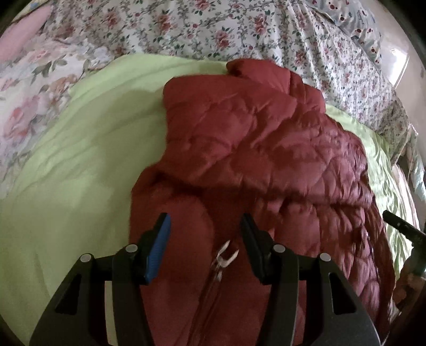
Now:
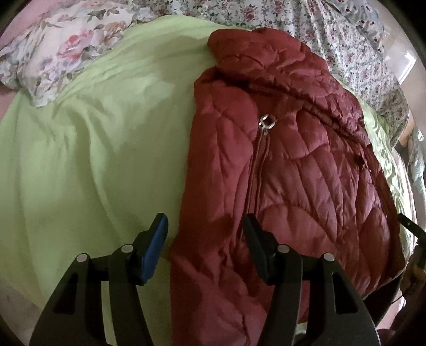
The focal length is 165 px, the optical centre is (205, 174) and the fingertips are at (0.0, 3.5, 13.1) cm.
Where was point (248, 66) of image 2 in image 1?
[201, 161]
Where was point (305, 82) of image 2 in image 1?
[295, 162]
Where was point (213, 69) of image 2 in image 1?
[152, 168]
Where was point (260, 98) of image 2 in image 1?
[222, 207]
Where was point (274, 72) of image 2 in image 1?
[246, 157]
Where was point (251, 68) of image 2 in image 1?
[206, 163]
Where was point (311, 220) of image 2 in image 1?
out of view
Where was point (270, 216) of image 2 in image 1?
out of view
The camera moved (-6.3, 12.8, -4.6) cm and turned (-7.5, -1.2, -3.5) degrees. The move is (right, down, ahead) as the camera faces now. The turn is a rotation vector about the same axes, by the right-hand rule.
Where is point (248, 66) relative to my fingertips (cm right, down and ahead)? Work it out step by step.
Match in image 1: (201, 161)
Lens distortion: too large to triangulate
Depth by eye ≈ 20.2 cm
Right of the camera ≈ 6.4 cm
Down from the camera ≈ -16.2 cm
From the fingertips = (right, down, depth) - fingertips = (6.4, -16.2, 20.2) - (0.0, 3.5, 13.1) = (6.4, -19.7, 7.1) cm
Between the fingers? no
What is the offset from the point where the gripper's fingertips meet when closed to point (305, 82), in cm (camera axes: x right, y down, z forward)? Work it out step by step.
Match in image 1: (295, 162)
Lens distortion: too large to triangulate
Depth by eye ≈ 20.8 cm
Right of the camera ≈ 17.0 cm
Down from the camera ≈ -15.5 cm
From the fingertips = (right, down, depth) - fingertips = (17.0, -15.5, 20.8) - (0.0, 3.5, 13.1) = (17.0, -19.0, 7.7) cm
Between the fingers? no
